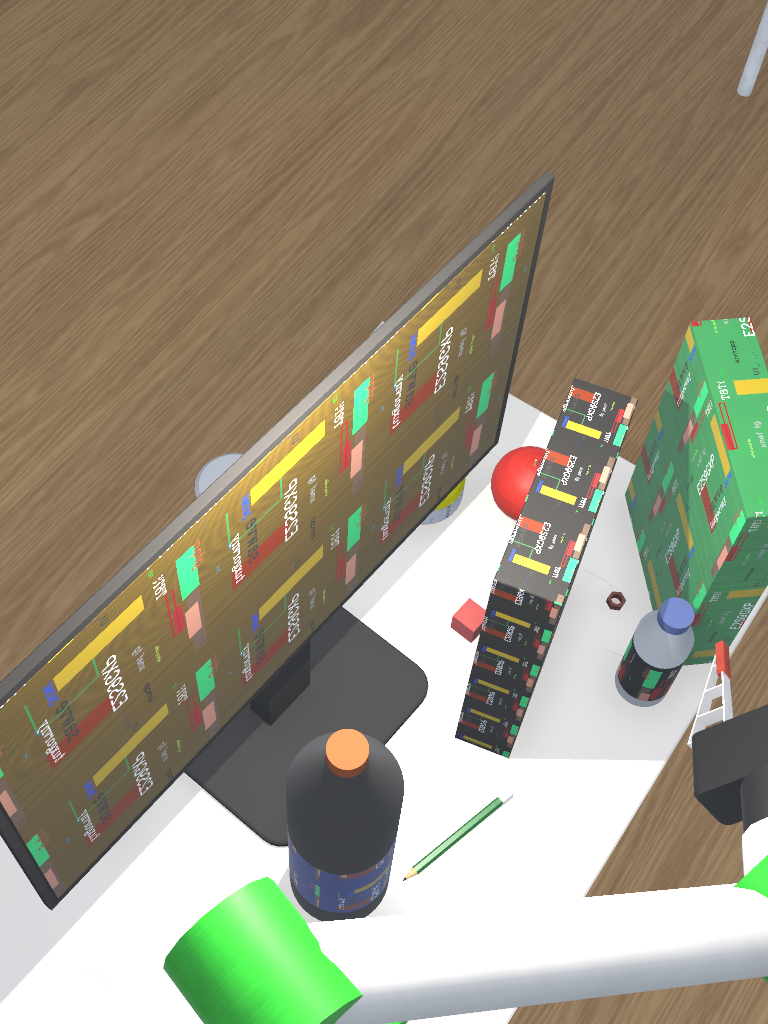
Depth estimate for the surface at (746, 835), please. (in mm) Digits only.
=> 1010
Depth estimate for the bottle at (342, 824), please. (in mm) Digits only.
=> 996
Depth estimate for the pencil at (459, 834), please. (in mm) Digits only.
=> 1245
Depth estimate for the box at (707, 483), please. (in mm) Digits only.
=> 1182
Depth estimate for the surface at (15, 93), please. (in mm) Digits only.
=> 2632
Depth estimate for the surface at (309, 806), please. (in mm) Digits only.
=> 1001
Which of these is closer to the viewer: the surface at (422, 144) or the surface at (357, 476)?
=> surface at (357, 476)
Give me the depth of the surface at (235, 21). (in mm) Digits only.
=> 2759
